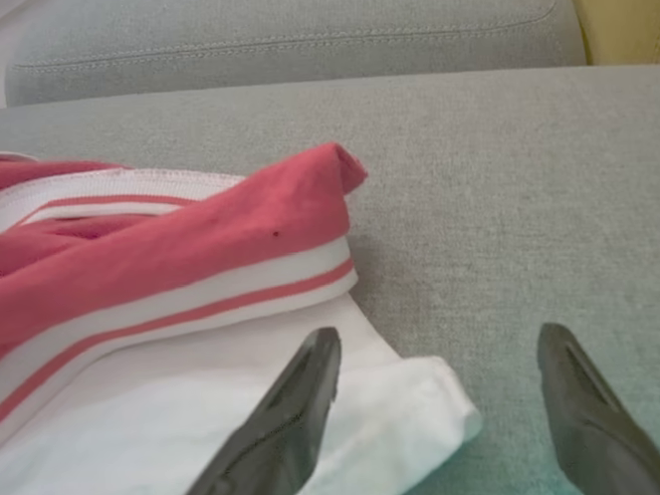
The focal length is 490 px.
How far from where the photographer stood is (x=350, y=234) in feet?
0.577

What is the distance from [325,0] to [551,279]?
0.391m

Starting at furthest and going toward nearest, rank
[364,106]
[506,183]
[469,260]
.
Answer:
[364,106] > [506,183] > [469,260]

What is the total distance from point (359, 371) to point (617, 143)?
15.1 centimetres

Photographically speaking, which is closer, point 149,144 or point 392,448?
point 392,448

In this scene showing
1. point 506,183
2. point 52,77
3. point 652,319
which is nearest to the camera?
point 652,319

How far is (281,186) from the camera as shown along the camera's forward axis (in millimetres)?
130

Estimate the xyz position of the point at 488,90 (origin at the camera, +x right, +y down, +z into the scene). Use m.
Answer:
(0.081, -0.081, 0.250)

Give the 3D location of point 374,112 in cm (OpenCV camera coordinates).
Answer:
(2.2, -6.5, 24.7)

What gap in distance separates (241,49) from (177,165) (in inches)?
10.34

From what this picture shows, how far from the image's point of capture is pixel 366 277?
0.159 m

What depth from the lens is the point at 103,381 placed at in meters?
0.139

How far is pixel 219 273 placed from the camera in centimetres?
13.3

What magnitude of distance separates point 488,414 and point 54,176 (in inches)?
6.11

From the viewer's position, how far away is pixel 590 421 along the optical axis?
0.239ft

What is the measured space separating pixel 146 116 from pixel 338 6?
239mm

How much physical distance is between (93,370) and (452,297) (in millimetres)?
101

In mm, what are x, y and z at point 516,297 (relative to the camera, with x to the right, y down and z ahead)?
(56, 15, 141)

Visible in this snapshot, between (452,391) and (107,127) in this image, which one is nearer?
(452,391)

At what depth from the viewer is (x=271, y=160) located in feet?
0.734

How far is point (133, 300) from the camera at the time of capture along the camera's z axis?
0.136 meters

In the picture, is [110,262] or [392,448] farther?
[110,262]

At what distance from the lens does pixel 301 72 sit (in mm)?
455
